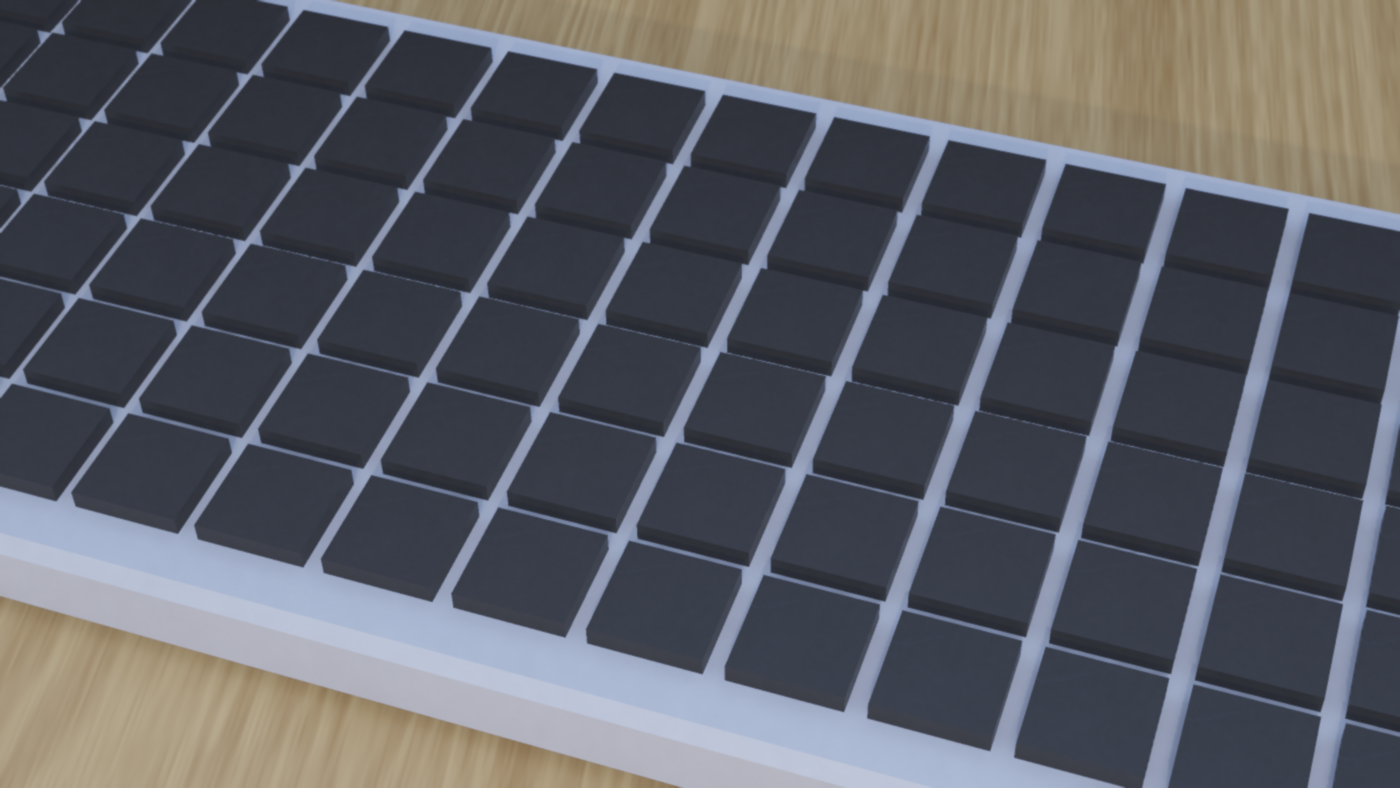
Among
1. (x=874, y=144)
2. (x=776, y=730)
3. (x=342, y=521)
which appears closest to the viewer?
(x=776, y=730)

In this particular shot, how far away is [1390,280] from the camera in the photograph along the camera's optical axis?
0.340m

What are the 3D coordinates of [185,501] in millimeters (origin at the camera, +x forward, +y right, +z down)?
(313, -70, 15)

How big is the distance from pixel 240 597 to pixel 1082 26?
0.635ft

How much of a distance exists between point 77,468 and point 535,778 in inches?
3.14

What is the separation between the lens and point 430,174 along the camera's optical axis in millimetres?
361

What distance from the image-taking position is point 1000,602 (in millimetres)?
298

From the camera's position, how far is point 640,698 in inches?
11.49

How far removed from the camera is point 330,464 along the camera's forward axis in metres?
0.317

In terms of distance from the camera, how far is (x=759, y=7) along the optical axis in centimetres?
41.9

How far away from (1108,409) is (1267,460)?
24 mm

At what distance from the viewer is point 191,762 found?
303 mm

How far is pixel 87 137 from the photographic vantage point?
1.209 feet

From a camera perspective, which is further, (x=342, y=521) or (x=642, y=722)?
(x=342, y=521)

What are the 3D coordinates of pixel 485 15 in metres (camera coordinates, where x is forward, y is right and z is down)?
(0.418, -0.039, -0.069)

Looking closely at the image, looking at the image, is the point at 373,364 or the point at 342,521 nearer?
the point at 342,521

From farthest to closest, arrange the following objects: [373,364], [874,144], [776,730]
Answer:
[874,144] > [373,364] > [776,730]

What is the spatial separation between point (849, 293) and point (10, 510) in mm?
124

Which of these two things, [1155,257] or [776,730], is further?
[1155,257]

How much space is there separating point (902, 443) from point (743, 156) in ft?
0.218

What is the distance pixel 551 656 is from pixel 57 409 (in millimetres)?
84

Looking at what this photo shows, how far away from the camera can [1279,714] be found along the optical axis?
285 mm

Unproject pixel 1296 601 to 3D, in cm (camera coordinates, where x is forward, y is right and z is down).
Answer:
(29.7, 7.8, 2.7)
